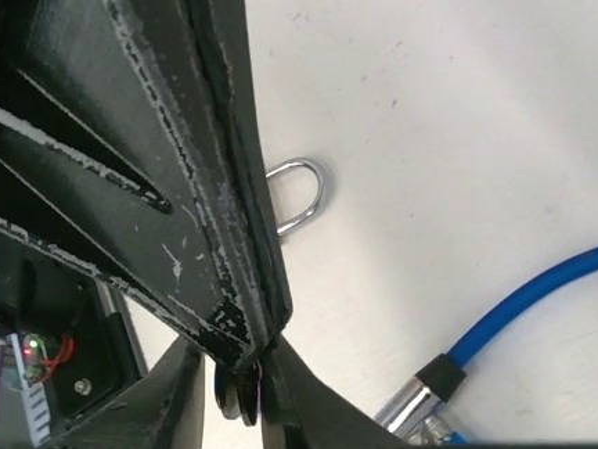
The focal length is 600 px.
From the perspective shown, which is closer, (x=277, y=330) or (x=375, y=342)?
(x=277, y=330)

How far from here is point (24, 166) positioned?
0.387 ft

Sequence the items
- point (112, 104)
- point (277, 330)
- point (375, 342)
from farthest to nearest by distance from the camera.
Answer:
point (375, 342)
point (277, 330)
point (112, 104)

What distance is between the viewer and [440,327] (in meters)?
0.379

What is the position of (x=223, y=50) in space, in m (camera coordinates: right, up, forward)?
(-0.014, 0.031, 0.109)

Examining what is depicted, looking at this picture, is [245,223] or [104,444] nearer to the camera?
[104,444]

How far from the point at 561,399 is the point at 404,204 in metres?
0.155

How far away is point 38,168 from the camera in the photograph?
4.60 inches

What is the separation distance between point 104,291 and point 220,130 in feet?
1.452

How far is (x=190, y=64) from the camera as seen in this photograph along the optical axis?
102mm

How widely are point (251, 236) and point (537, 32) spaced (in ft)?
1.207

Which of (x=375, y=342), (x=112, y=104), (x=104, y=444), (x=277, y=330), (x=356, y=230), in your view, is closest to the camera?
(x=104, y=444)

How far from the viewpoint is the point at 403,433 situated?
1.141 feet

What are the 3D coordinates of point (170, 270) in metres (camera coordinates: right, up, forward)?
(-0.026, -0.009, 0.117)

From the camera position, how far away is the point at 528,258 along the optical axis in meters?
0.371

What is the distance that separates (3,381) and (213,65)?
0.540 m

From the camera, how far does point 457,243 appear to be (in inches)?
15.49

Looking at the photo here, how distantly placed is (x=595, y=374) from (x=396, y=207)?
0.520 ft

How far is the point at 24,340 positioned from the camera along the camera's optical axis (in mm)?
536

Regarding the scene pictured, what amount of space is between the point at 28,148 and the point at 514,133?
0.347 meters

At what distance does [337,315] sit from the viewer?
0.413m

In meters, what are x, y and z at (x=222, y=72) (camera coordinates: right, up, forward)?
(-0.014, 0.027, 0.110)

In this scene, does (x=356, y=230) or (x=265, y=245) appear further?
(x=356, y=230)
